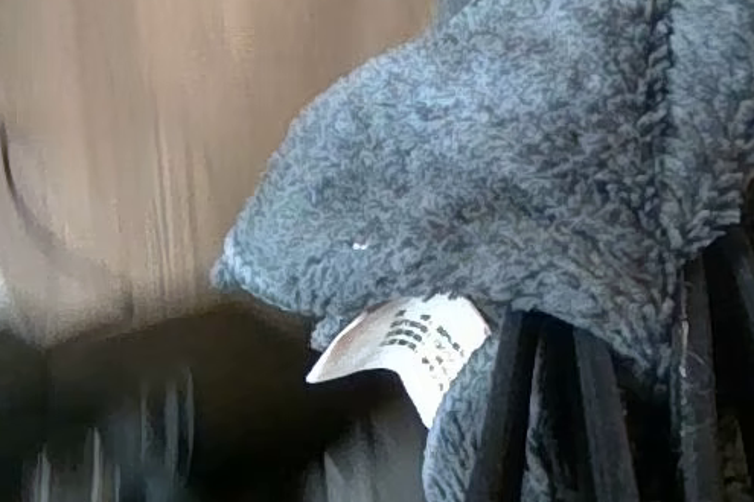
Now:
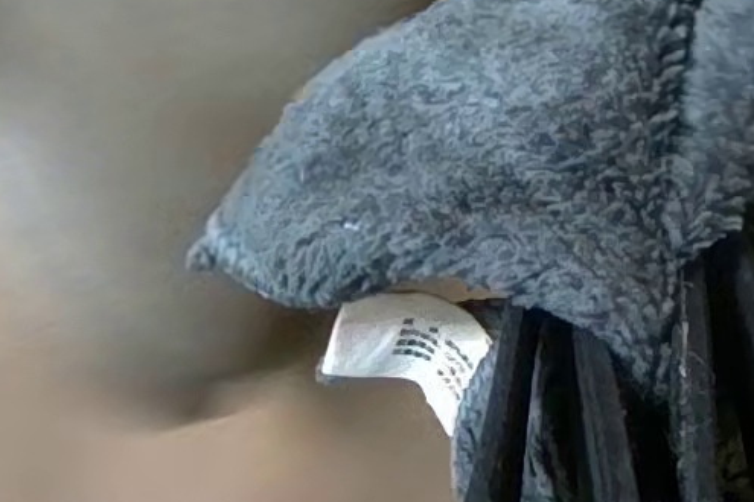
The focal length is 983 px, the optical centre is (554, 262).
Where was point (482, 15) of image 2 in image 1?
moved
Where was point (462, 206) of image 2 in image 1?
moved
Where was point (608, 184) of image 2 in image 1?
moved
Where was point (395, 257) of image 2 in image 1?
moved
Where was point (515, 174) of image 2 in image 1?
moved
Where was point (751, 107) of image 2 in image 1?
moved
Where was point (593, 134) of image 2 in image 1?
moved
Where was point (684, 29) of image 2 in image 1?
moved
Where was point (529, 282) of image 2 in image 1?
moved
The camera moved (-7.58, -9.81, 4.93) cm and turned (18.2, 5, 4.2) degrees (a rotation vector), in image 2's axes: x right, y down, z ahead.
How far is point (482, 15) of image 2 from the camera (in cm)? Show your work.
Match in image 1: it moved, so can't triangulate
Depth by eye ~ 11.7 cm
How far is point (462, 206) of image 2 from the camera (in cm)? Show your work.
Match in image 1: it moved, so can't triangulate
Depth by eye ~ 10.6 cm
